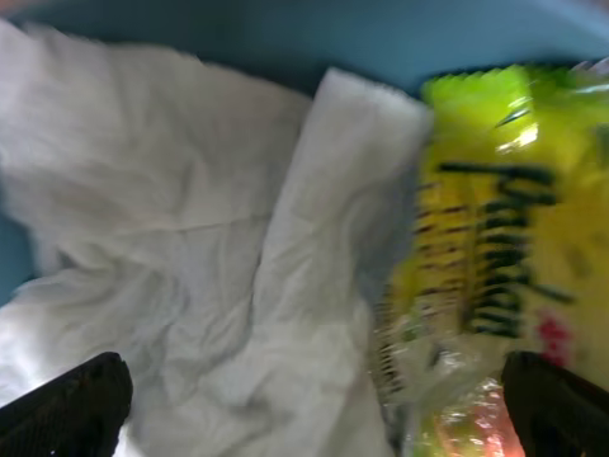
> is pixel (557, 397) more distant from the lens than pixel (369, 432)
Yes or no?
no
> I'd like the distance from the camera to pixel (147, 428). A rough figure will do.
about 0.11 m
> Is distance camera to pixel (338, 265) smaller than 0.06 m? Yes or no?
no
